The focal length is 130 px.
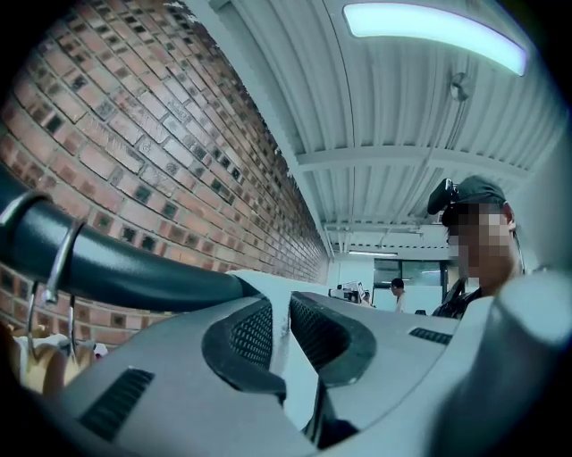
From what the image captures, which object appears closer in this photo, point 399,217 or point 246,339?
point 246,339

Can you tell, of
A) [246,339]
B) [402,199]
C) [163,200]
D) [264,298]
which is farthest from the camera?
[402,199]

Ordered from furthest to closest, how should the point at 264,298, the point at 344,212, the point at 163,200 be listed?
the point at 344,212 > the point at 163,200 > the point at 264,298

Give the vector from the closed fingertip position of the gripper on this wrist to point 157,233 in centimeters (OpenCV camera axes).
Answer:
(-38.5, -3.4, 20.6)

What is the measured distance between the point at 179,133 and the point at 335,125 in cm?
130.4

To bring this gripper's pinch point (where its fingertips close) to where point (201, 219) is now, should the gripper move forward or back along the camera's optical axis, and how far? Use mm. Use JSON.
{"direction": "forward", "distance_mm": 347}

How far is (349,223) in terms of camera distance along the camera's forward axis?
2.459m

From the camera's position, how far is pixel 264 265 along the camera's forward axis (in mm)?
850

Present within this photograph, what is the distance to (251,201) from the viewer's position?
71.3 centimetres

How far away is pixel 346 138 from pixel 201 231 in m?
1.505

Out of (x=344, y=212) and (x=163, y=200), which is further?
(x=344, y=212)

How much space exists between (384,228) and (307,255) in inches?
65.70

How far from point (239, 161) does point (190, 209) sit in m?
0.342

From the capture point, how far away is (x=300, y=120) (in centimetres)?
109.7

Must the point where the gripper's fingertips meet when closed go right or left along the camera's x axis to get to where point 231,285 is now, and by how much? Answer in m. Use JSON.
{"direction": "left", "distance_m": 0.047}

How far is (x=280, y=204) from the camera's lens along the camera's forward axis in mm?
1010

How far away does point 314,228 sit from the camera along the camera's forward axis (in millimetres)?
2035

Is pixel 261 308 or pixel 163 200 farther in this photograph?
pixel 163 200

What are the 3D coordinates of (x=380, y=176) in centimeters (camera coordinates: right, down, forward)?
(122.1, -64.8, 145.0)

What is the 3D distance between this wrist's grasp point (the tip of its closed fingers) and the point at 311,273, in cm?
207.2

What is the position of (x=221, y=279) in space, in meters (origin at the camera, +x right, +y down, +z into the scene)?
(-0.044, 0.037, 0.086)

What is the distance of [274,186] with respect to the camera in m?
0.932

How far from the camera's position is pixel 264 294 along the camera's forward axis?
99mm

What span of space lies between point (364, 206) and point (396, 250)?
2.629 m

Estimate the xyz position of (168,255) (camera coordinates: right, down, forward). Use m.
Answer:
(-0.365, 0.091, 0.346)

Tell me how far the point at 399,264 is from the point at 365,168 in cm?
373.8

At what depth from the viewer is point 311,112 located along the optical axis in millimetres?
1002
